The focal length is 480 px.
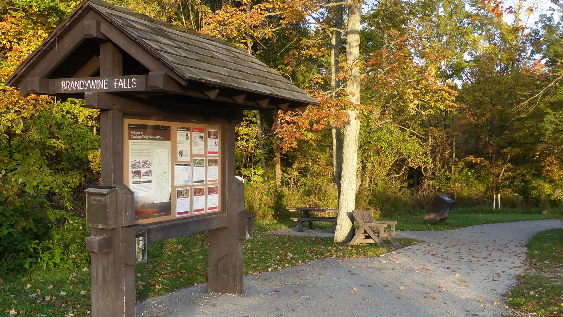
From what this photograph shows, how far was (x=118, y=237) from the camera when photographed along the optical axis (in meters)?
4.75

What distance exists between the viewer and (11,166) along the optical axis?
1426 centimetres

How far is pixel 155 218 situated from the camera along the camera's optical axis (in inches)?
208

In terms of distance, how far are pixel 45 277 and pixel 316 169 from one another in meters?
18.2

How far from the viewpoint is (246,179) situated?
943 inches

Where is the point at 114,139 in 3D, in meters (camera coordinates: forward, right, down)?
(4.70, -1.65, -0.19)

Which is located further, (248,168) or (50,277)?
(248,168)

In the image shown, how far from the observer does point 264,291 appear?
704 centimetres

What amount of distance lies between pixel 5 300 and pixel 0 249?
1.71 meters

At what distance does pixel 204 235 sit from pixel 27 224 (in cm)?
507

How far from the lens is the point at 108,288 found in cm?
480

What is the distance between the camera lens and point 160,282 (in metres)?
7.24

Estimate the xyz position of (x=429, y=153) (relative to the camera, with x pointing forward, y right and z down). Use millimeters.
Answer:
(29688, 9268, -341)

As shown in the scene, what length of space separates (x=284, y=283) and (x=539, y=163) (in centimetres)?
2540

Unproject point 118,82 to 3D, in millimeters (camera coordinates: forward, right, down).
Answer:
(4555, -1564, -730)

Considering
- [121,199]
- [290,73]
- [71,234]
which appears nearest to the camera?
[121,199]

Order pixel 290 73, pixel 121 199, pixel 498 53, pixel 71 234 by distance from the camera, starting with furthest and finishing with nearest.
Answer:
pixel 498 53, pixel 290 73, pixel 71 234, pixel 121 199

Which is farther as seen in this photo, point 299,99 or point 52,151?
point 52,151

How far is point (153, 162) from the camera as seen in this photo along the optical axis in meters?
5.24

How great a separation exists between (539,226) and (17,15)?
782 inches

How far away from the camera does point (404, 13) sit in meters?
14.4

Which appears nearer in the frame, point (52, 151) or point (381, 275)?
point (381, 275)

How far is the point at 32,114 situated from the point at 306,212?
1020cm
